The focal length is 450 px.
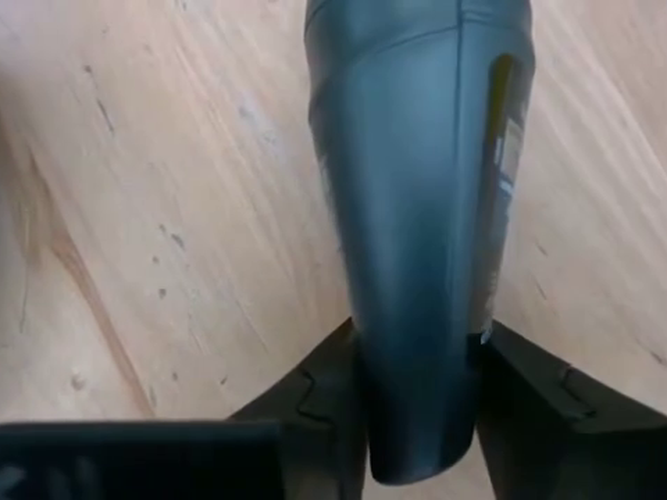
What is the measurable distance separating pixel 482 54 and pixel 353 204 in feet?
0.093

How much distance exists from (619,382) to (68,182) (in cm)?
14.4

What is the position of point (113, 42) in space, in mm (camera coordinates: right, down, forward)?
(-56, -53, 119)

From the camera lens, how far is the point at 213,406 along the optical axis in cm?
11.1

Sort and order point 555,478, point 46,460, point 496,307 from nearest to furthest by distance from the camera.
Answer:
point 46,460 < point 555,478 < point 496,307

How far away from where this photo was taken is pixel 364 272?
73 mm

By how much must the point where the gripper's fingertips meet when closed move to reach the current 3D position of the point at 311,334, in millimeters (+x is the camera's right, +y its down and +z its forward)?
(-25, 1, 1)

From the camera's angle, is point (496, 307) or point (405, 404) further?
point (496, 307)

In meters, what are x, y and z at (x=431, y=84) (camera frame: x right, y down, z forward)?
(0.014, -0.023, 0.062)

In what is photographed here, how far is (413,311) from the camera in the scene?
7.1 centimetres

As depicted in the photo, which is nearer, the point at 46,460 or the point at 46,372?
the point at 46,460

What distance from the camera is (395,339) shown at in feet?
0.238

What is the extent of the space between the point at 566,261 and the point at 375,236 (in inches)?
2.32

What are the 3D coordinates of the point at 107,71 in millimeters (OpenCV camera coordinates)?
(-57, -46, 119)

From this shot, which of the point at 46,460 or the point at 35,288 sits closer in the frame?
the point at 46,460

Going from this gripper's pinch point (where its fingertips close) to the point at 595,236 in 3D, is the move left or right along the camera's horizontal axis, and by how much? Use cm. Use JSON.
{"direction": "right", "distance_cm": 4.3}

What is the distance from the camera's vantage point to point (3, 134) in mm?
122

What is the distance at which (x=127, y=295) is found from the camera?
0.116m

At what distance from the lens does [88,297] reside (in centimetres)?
11.7

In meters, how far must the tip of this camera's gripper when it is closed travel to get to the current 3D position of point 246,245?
0.046

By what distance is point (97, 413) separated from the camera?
0.377ft

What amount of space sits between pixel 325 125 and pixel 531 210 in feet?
0.196

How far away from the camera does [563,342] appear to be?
0.101 meters

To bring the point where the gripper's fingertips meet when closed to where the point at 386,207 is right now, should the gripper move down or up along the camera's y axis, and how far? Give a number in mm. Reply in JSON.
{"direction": "up", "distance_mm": 26}

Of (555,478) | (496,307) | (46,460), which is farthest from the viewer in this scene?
(496,307)

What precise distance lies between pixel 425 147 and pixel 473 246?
17mm

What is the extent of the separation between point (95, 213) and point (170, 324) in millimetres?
34
